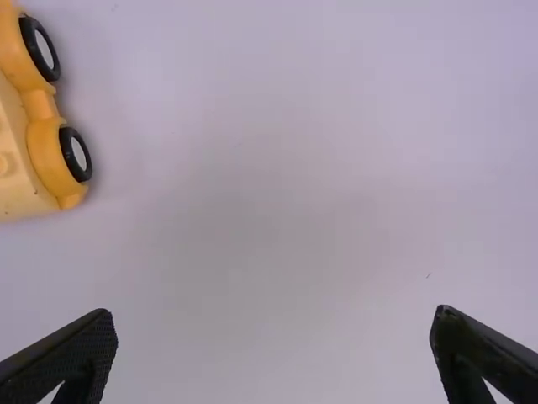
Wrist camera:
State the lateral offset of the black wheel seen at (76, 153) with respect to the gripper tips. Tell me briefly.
Should be 9.1 cm to the left.
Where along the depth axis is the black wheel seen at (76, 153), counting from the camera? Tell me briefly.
15.2 cm or so.
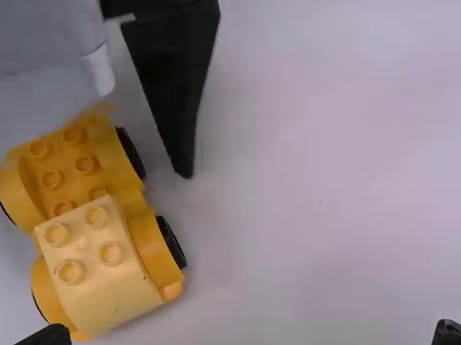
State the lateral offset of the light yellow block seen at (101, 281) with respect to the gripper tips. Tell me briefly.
Should be 5.6 cm to the left.
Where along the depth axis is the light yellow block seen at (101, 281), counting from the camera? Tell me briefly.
14.0 cm or so.
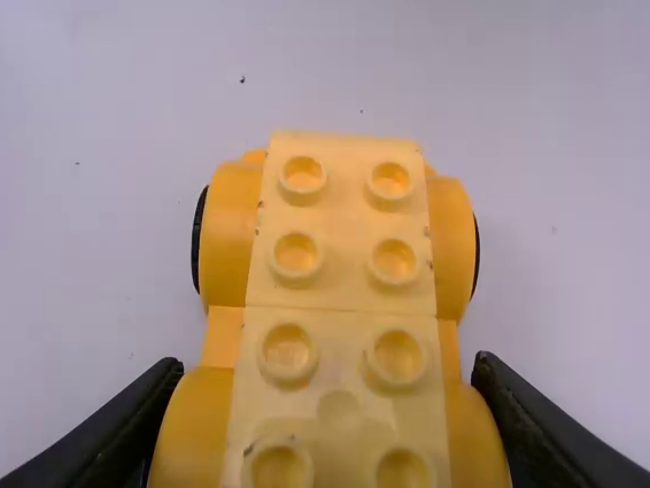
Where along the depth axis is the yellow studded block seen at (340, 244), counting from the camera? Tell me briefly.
7.2 cm or so.
